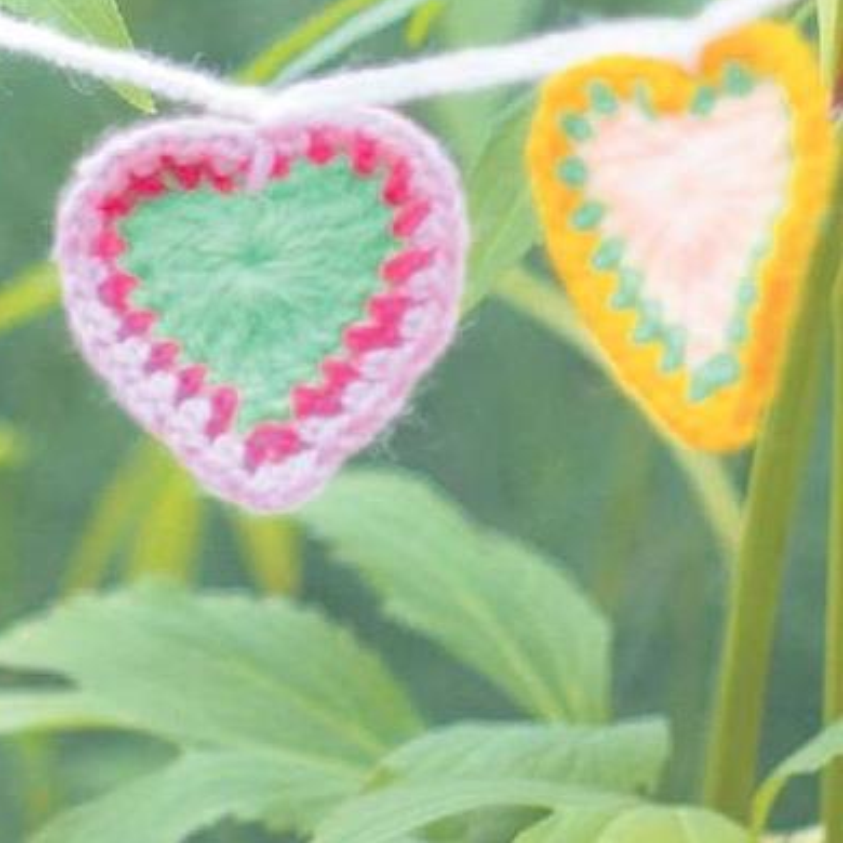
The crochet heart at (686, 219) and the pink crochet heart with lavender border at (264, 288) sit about 6.8 cm from each other.
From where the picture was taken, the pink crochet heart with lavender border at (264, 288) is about 60.2 cm away.
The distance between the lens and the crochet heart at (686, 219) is 57.4 cm.
